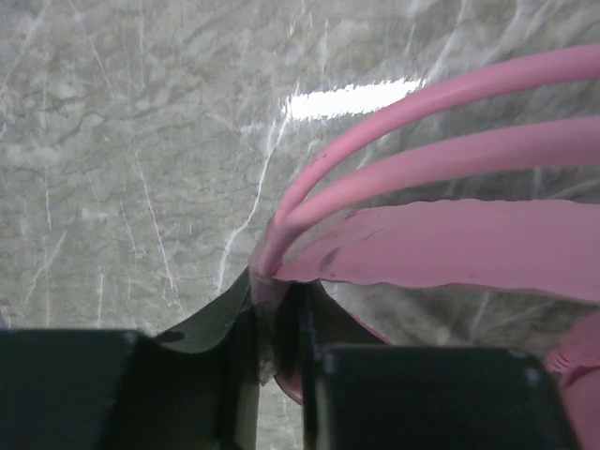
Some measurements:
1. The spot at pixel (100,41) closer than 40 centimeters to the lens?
yes
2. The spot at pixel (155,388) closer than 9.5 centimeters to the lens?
yes
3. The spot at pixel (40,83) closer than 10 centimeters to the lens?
no
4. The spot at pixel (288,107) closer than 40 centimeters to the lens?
yes
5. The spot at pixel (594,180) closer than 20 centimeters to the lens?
yes
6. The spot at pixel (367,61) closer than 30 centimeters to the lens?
yes
